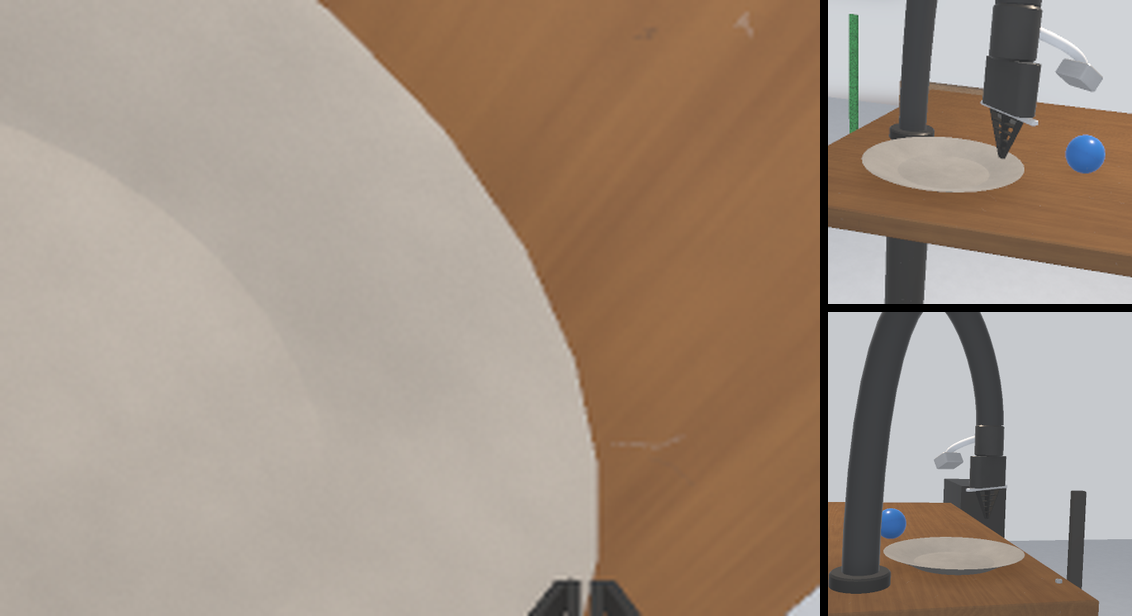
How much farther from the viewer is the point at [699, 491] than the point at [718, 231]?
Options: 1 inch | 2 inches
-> 1 inch
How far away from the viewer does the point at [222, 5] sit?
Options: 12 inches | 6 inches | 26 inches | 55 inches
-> 6 inches
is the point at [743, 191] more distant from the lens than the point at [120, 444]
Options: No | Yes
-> No
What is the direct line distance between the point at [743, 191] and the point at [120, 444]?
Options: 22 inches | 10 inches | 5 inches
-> 5 inches
